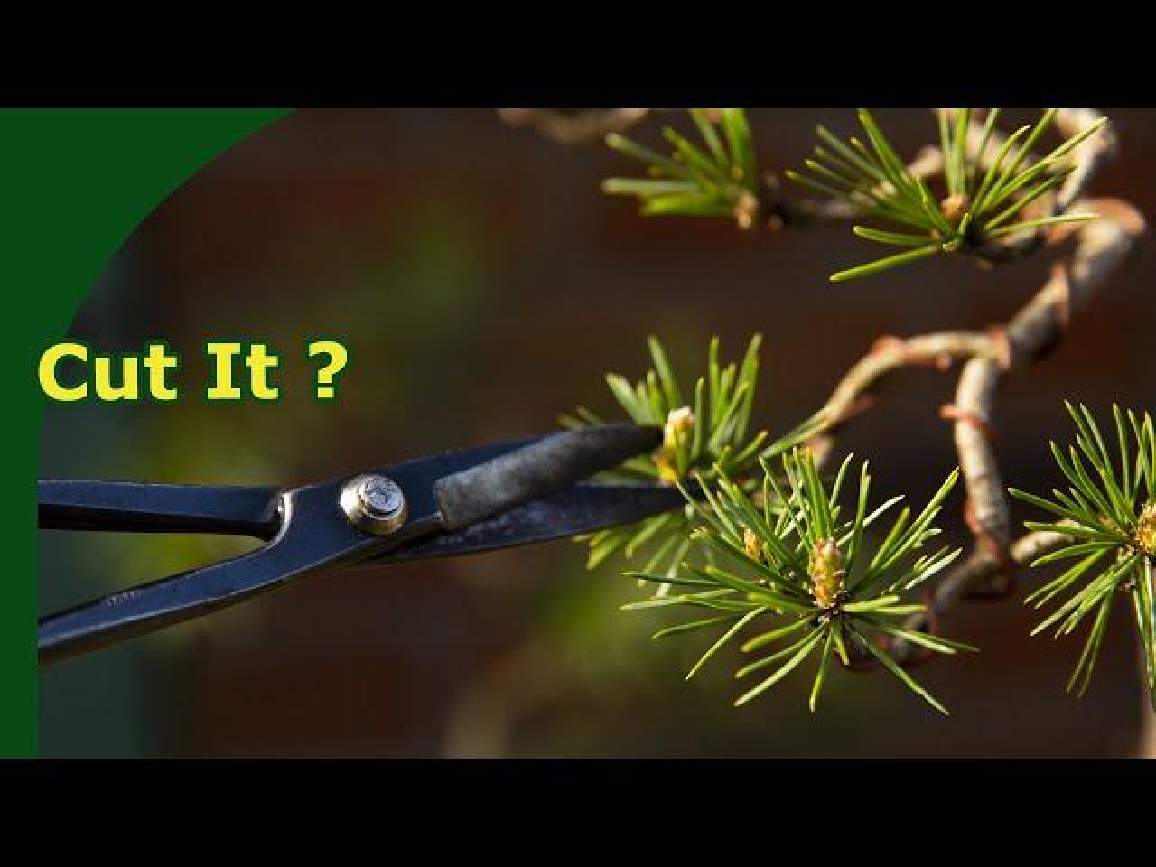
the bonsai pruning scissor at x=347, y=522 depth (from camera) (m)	0.43
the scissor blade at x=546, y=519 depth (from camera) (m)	0.44
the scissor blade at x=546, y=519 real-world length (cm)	5
